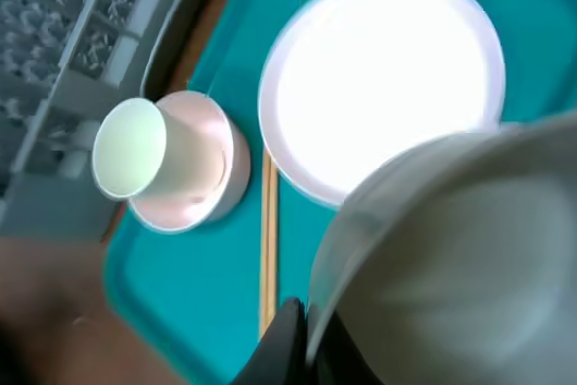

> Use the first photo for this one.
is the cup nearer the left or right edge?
left
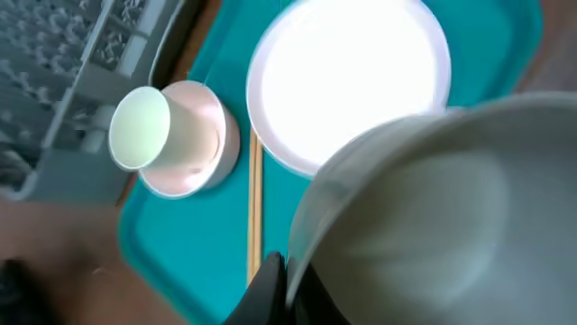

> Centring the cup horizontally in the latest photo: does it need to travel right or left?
right
